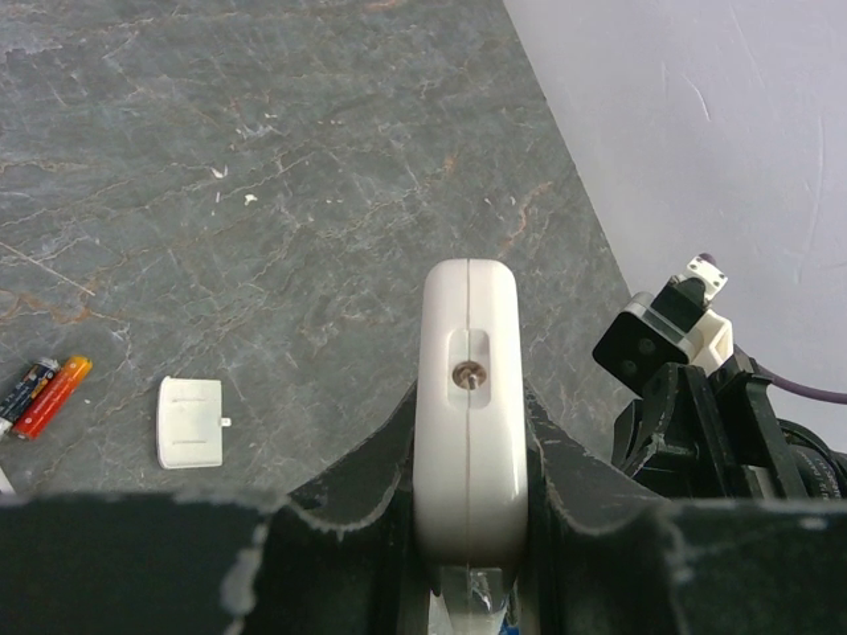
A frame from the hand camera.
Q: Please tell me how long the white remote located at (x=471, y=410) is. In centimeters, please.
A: 5.0
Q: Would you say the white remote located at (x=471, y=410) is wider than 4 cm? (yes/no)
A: no
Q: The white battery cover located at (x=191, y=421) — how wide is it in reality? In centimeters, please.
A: 3.9
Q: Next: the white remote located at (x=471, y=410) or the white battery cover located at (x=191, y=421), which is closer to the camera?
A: white remote
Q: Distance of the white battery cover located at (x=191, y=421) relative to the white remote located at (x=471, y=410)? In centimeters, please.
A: 28.0
